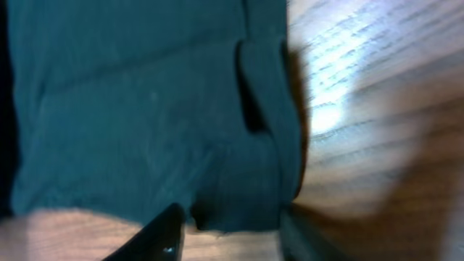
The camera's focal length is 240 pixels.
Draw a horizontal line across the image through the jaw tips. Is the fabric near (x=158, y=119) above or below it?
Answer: above
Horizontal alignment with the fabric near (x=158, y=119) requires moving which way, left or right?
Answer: left
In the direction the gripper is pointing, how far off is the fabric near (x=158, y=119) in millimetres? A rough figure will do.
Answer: roughly 44 mm
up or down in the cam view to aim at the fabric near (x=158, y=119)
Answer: up
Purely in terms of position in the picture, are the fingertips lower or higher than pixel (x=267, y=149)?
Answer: lower
